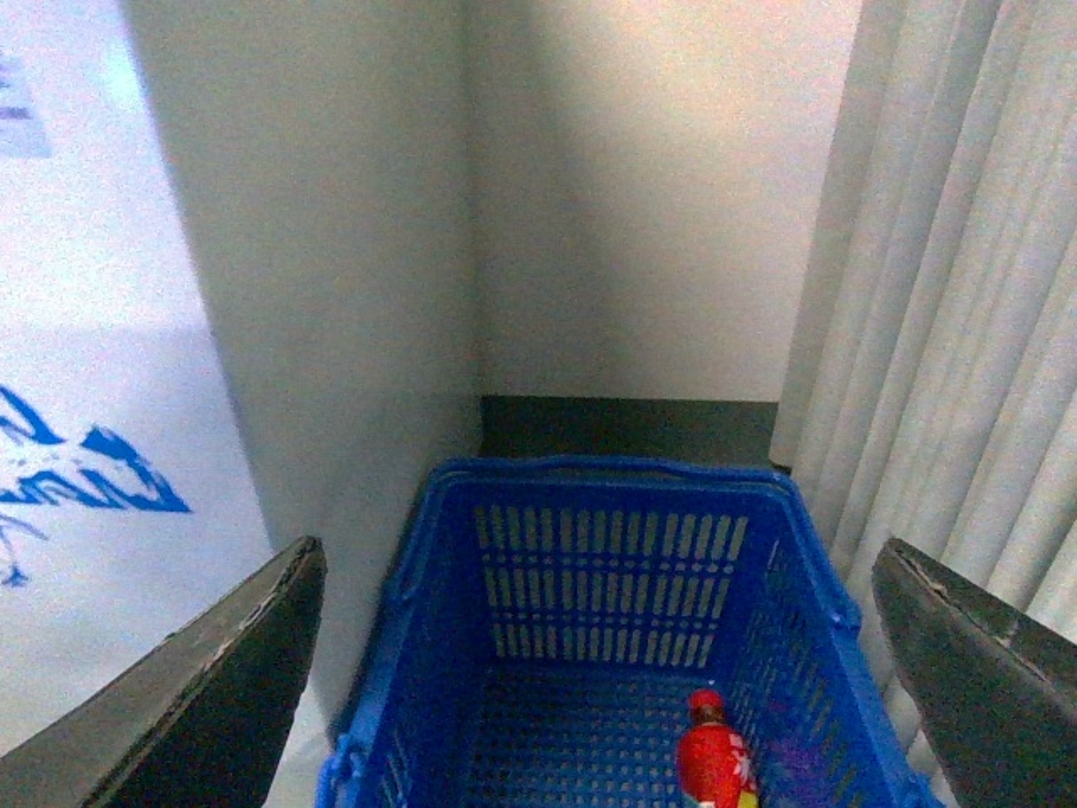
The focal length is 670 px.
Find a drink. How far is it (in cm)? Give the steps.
Location: (716, 761)
Edge pixels: (677, 748), (746, 748)
Size in pixels = 746 - 677 = 69 px
Physical size ~ 6.3 cm
Distance from the camera = focal length * physical size / size in pixels = 670 * 6.3 / 69 = 61.2 cm
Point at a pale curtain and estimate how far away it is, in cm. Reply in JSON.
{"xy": [943, 287], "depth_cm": 51.8}
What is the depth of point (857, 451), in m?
0.690
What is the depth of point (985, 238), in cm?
45.7
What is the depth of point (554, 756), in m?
0.650
